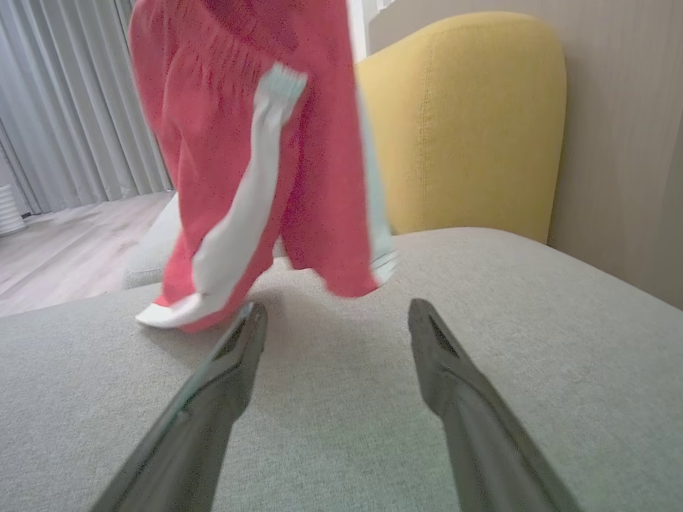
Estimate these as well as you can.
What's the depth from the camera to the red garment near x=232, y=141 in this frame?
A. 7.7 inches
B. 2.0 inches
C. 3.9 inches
A
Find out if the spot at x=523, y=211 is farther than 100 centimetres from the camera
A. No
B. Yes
A
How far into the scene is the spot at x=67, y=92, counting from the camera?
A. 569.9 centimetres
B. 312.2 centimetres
B
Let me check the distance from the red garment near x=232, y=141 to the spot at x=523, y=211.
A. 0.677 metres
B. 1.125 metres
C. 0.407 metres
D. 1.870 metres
A
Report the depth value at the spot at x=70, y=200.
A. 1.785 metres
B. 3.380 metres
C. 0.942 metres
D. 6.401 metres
B
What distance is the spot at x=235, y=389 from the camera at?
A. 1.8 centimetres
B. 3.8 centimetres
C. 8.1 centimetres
C
